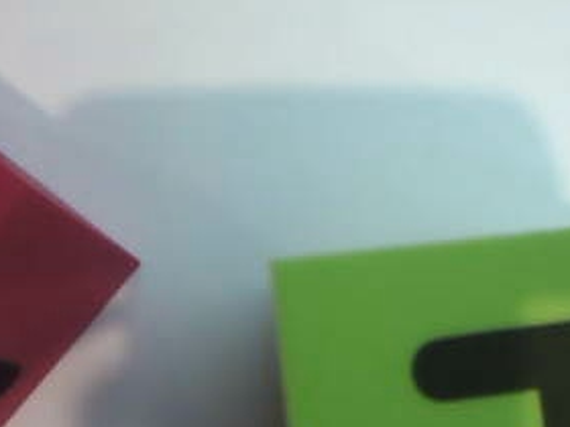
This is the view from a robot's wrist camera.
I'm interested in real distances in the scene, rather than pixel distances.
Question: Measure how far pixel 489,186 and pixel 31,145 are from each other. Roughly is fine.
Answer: 0.07 m

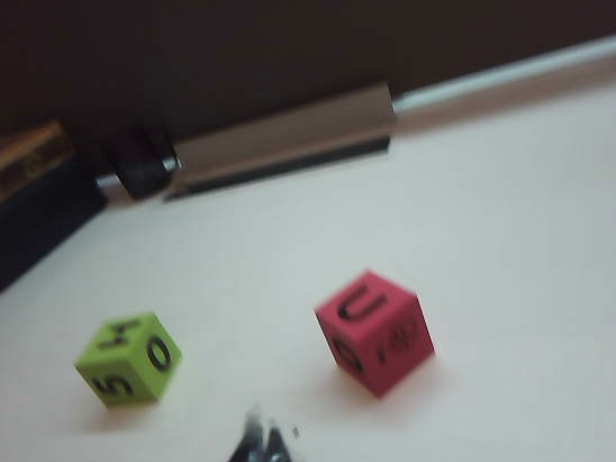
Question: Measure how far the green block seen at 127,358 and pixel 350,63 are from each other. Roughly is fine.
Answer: 0.51 m

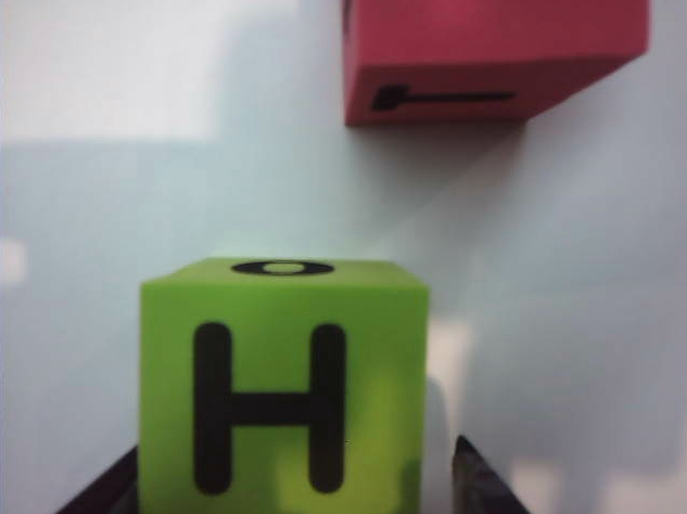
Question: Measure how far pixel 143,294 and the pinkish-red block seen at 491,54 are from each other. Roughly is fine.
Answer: 0.07 m

